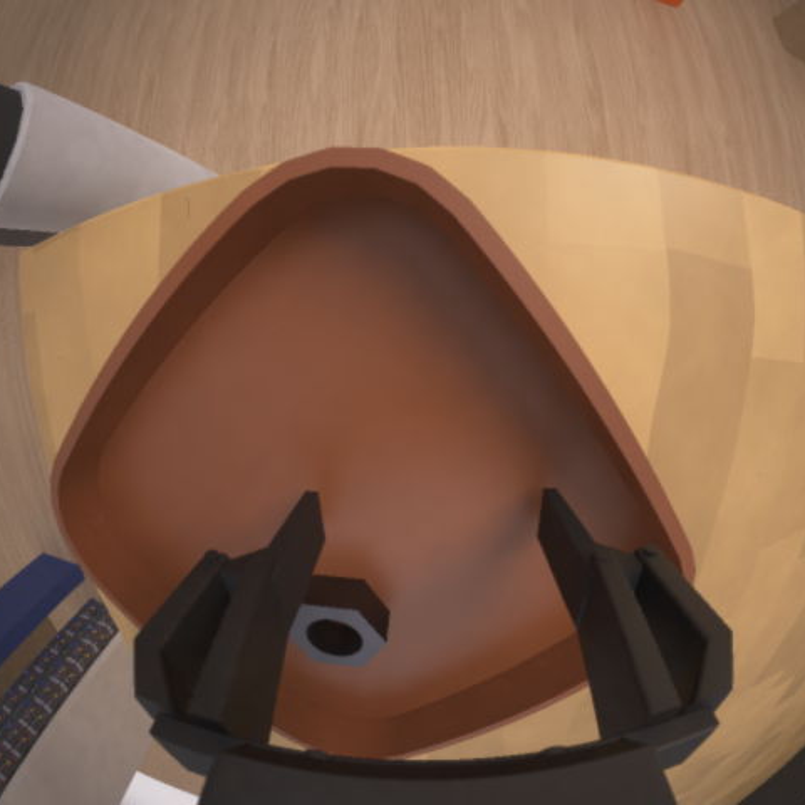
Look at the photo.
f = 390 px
<question>how far do my fingers have to go to hit the nut, each way
I need it in centimetres. Answer in a sentence.</question>
<answer>The move is 3.3 centimeters left, 3.5 centimeters down and 1.3 centimeters back.</answer>
<question>What left-right and up-down translation of the end effector aligns it with the tray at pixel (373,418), leaving depth alone? I need it in centimetres. Answer in a sentence.</question>
<answer>Translate 2.0 centimeters left and 3.6 centimeters up.</answer>
<question>The spot at pixel (782,472), left of the hand or right of it? Answer in a sentence.</question>
<answer>That's right.</answer>
<question>Tell the distance of the fingers tips to the spot at pixel (492,326). I need it in centimetres. Tell me briefly.</question>
<answer>Estimated at 7.2 centimeters.</answer>
<question>Fingertips to the spot at pixel (327,361), what's the distance? I need it in centimetres. Answer in a sentence.</question>
<answer>I'd put it at 6.8 centimeters.</answer>
